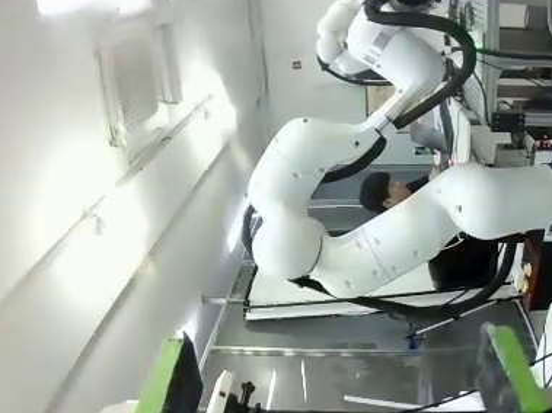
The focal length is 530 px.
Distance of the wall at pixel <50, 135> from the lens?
It's 219.5 cm away.
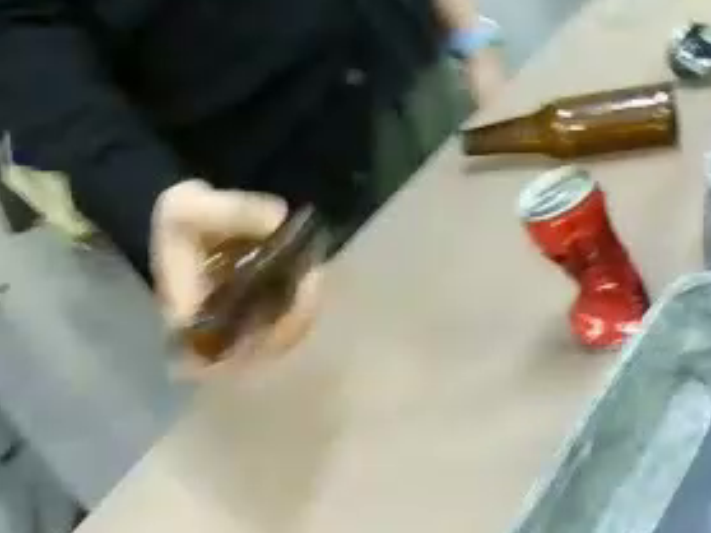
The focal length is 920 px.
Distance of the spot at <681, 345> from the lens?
It's 51.6 cm away.
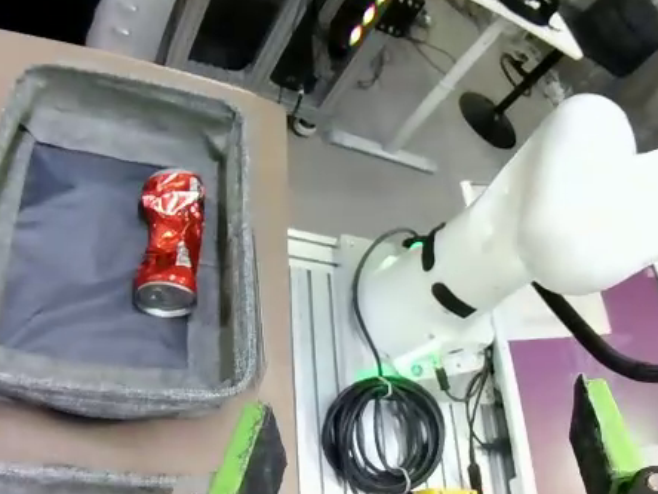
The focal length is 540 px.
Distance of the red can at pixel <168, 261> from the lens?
It's 41.1 cm away.
